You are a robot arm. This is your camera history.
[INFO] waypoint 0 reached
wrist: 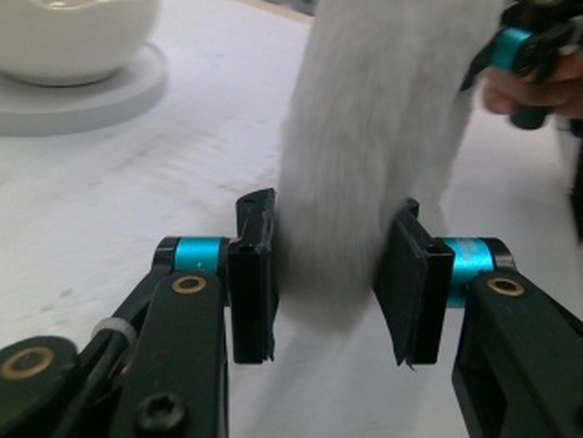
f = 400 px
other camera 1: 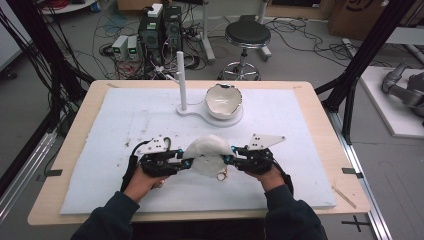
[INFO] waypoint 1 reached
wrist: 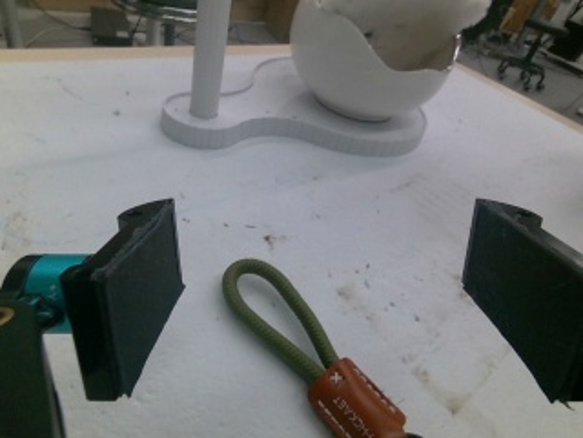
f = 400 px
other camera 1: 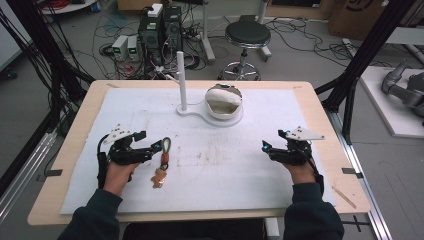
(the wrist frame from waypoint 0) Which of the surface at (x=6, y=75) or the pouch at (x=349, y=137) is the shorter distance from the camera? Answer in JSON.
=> {"result": "pouch at (x=349, y=137)"}
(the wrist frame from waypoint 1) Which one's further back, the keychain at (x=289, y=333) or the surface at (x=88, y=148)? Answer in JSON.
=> {"result": "surface at (x=88, y=148)"}
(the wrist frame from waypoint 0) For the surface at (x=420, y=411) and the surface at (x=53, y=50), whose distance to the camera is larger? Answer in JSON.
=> {"result": "surface at (x=53, y=50)"}
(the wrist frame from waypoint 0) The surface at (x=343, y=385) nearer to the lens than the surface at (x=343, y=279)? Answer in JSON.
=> {"result": false}
